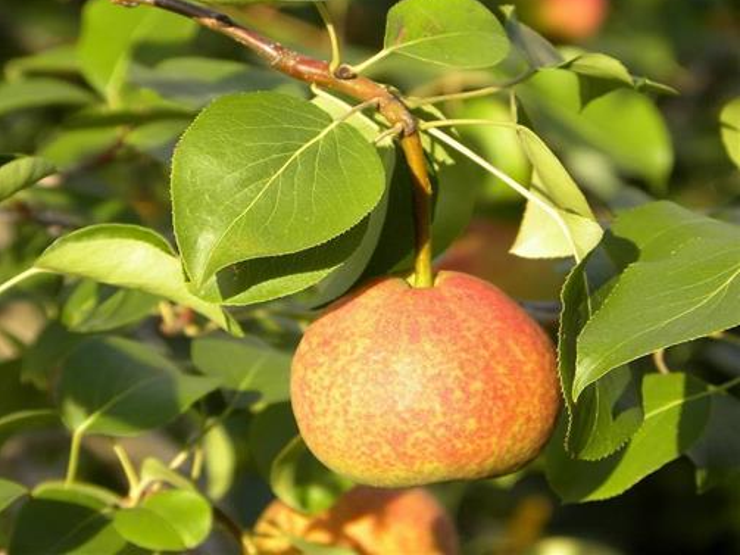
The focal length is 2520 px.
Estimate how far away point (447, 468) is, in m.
0.671
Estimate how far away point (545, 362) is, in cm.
68.4
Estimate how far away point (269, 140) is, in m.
0.661
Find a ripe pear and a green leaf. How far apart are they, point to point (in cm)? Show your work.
Ripe pear: at (425, 383), depth ≈ 66.2 cm
Green leaf: at (267, 181), depth ≈ 65.3 cm
Difference across the image ≈ 6.7 cm
Depth difference = 66.2 − 65.3 = 0.9 cm
Straight-line distance = √(difference across the image² + depth difference²) = √(6.7² + 0.9²) = 6.8 cm
